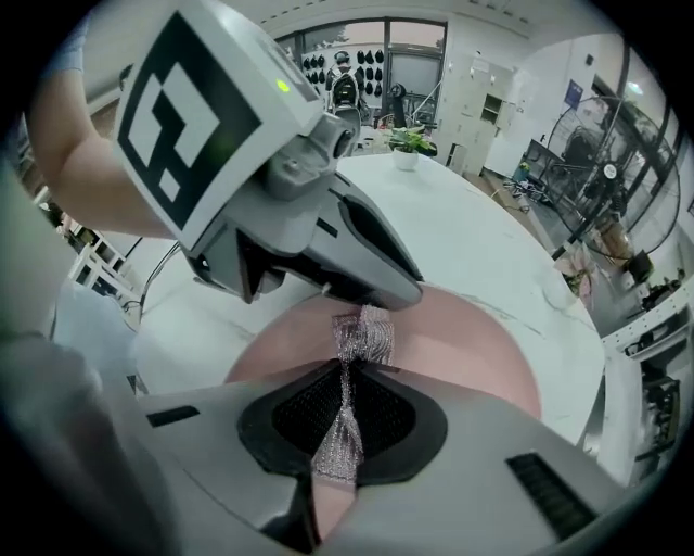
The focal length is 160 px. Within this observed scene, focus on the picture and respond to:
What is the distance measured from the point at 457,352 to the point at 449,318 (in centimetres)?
3.3

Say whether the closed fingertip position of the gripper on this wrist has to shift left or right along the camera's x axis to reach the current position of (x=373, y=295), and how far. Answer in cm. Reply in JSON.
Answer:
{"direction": "right", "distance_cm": 2.5}

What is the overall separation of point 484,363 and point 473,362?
0.011 meters

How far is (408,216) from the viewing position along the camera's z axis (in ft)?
0.768

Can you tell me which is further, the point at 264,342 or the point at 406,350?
the point at 406,350

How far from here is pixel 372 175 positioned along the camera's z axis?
314mm

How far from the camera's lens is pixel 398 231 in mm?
215

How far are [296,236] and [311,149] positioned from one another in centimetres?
5.7

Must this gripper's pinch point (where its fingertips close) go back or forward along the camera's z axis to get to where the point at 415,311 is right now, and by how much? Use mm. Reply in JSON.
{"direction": "forward", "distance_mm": 27}

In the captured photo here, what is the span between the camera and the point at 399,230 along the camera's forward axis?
0.217 meters

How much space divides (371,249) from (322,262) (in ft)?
0.121

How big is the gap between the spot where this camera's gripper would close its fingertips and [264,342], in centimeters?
5.4

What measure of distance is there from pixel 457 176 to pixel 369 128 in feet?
10.179

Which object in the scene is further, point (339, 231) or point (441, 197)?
point (441, 197)

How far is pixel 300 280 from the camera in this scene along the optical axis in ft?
0.569

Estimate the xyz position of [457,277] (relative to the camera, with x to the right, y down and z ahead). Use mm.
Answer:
(131, -3, 174)

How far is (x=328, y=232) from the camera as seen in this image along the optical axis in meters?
0.094

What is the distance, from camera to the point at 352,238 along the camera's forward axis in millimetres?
101

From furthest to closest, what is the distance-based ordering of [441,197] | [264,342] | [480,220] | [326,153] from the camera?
[441,197], [480,220], [264,342], [326,153]

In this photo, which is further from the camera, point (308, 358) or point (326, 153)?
point (308, 358)

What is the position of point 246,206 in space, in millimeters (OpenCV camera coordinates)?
(-41, -30, 58)

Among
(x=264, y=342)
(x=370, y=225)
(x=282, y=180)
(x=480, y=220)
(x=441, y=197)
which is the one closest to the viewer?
(x=282, y=180)

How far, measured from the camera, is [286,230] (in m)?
0.068

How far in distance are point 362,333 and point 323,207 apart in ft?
0.267

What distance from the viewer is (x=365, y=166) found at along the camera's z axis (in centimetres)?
34.3

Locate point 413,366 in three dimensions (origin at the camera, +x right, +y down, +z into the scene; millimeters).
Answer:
(56, 74, 124)

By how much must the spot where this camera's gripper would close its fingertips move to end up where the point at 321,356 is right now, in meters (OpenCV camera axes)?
(-0.015, 0.010, 0.020)
